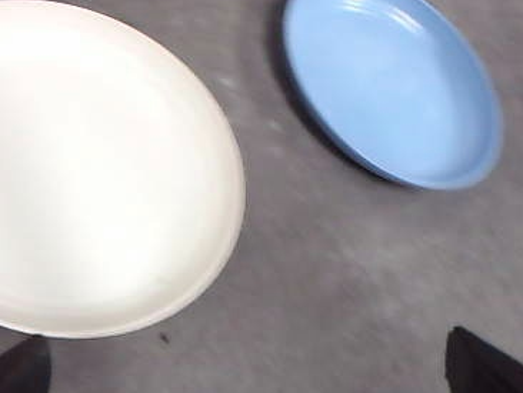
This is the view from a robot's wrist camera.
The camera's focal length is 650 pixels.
Operator: Which side should I shove the white plate at (x=47, y=165) from, left or right, so it slides out of the frame across the more distant side edge?
Robot: Left.
Operator: Would turning the camera right swing it away from or toward the blue plate at (x=390, y=79)?
Robot: Toward.
